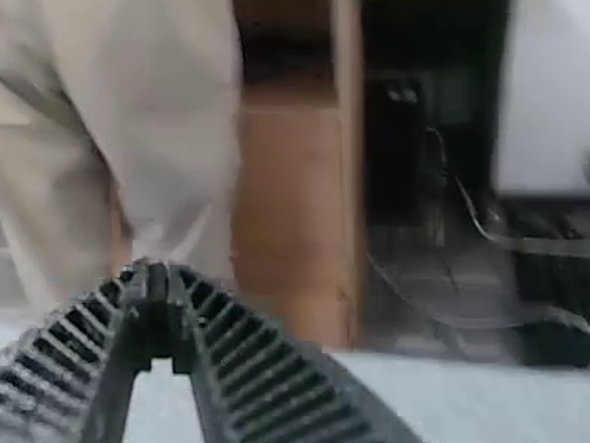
> Tell me how far it is between the surface at (428, 210) and the surface at (194, 40).
115 cm
> What's the range from the camera to the surface at (428, 210)?
175 cm
> Please tell me the depth of the surface at (194, 40) as seen from the camera.
69 cm
> I need to know which is nearer the camera, the surface at (557, 85) or the surface at (128, 107).
the surface at (128, 107)
